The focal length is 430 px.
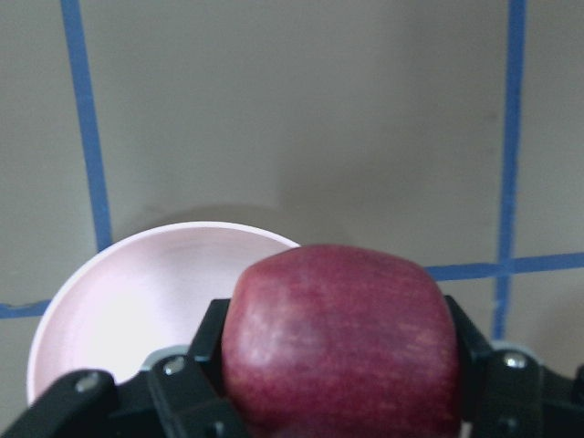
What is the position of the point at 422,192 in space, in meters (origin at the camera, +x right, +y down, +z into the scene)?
(0.074, -0.015, 0.259)

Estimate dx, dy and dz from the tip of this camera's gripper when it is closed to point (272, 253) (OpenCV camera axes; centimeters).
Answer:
(-2.7, -1.9, 8.0)

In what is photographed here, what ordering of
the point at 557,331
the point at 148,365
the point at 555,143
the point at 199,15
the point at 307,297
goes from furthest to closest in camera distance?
1. the point at 557,331
2. the point at 555,143
3. the point at 199,15
4. the point at 307,297
5. the point at 148,365

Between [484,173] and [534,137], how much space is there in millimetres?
36

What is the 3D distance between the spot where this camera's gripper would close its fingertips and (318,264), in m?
0.030

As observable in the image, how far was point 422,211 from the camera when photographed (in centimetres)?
26.1

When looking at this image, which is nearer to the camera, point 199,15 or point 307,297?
point 307,297

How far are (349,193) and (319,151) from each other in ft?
0.102

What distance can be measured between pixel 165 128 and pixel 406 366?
192 millimetres

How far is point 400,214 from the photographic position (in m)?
0.261

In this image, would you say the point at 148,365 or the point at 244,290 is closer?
the point at 148,365

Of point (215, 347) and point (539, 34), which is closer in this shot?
point (215, 347)

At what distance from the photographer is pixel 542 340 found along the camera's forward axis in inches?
11.03

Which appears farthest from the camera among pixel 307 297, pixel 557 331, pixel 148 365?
pixel 557 331

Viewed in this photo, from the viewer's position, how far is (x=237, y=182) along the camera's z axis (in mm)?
253

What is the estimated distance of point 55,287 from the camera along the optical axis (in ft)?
0.855

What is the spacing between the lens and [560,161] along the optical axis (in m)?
0.259

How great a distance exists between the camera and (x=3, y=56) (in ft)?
0.774

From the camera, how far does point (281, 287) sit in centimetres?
13.4

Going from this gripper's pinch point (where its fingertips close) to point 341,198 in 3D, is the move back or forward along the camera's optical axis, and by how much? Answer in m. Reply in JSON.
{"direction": "forward", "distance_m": 0.098}

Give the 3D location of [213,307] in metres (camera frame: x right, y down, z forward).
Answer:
(-0.029, 0.030, 0.145)

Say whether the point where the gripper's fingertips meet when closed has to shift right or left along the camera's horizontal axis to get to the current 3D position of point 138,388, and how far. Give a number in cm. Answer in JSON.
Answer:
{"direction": "left", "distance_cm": 5.0}

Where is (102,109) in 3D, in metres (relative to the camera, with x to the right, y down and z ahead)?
(-0.112, -0.062, 0.243)

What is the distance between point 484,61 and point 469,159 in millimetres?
56

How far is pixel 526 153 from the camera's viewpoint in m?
0.258

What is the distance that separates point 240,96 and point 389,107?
0.086 meters

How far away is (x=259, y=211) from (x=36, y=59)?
0.493 feet
